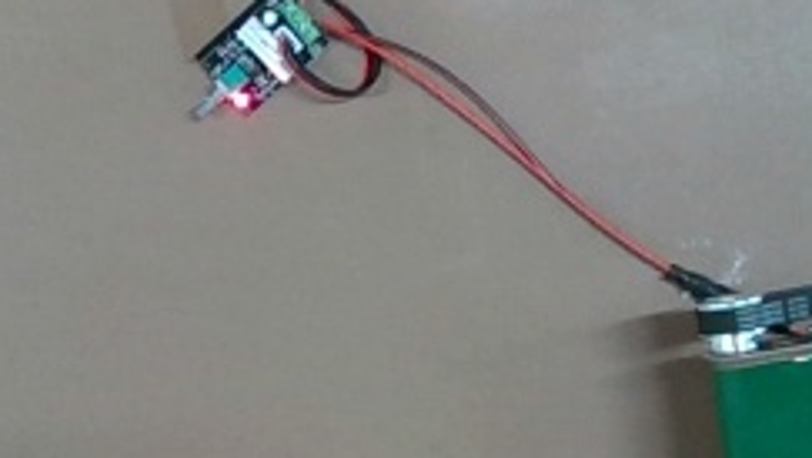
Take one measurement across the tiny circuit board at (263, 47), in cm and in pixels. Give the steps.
Physical size ≈ 6.3 cm
Edge pixels: (197, 107), (304, 12)
Size in pixels = √((304 − 197)² + (107 − 12)²) = 143 px
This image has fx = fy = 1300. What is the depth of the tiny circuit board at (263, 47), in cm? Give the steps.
Depth = focal length × physical size ÷ size in pixels = 1300 × 6.3 ÷ 143 = 57.3 cm
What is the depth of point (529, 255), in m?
0.579
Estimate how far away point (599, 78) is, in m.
0.572
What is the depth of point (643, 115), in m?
0.573
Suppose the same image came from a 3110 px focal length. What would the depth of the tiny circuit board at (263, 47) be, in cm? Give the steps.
Depth = focal length × physical size ÷ size in pixels = 3110 × 6.3 ÷ 143 = 137.0 cm
